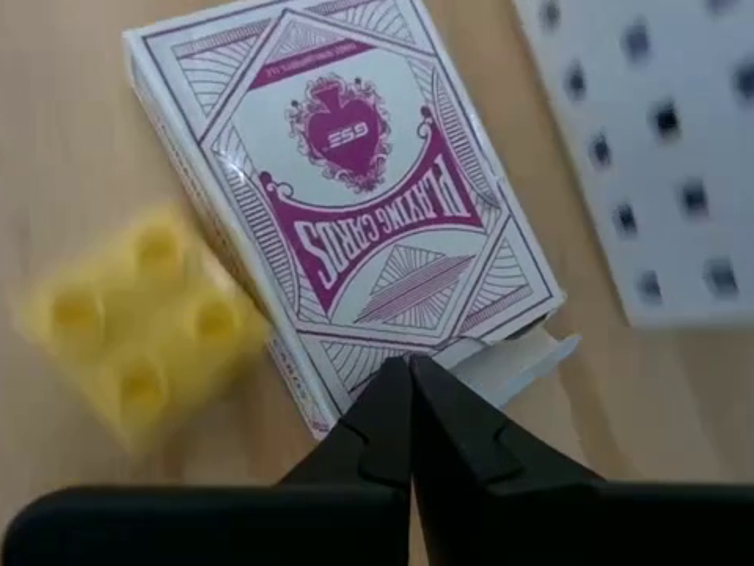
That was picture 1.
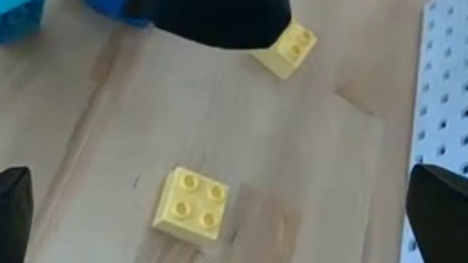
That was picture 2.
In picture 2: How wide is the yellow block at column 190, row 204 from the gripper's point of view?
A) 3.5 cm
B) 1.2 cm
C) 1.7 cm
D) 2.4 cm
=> A
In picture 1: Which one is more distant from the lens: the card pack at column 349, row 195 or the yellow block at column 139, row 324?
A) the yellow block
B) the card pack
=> B
